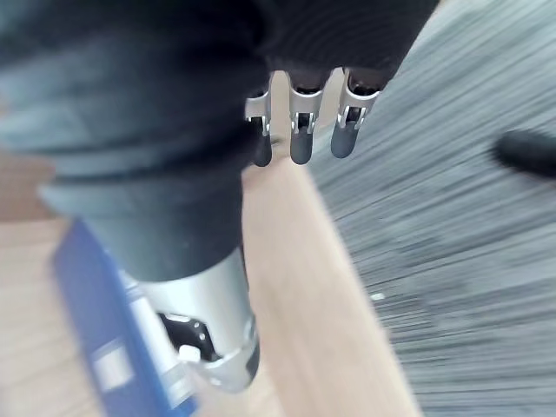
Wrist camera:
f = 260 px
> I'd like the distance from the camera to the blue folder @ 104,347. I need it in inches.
15.8 inches
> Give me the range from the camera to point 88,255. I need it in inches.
15.5 inches
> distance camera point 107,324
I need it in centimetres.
38.4 centimetres
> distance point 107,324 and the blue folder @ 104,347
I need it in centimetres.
4.9 centimetres
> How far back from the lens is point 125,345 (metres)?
0.361 metres
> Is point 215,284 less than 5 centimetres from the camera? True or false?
false
